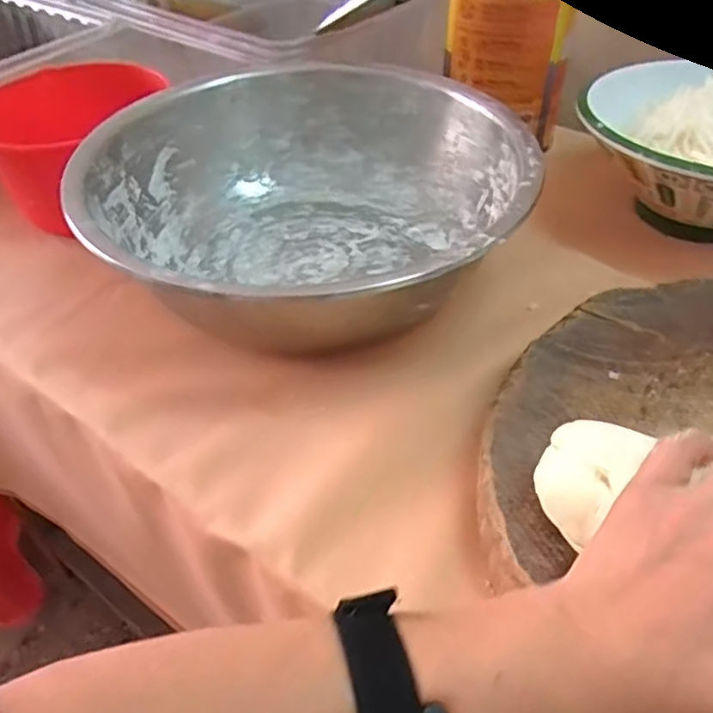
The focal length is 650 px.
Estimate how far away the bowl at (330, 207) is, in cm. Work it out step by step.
Endpoints: (60, 201), (537, 201)
True size ≈ 38.2 cm
Size in pixels = 537 − 60 = 477 px
Distance = focal length × true size / size in pixels = 650 × 38.2 / 477 = 52.1 cm
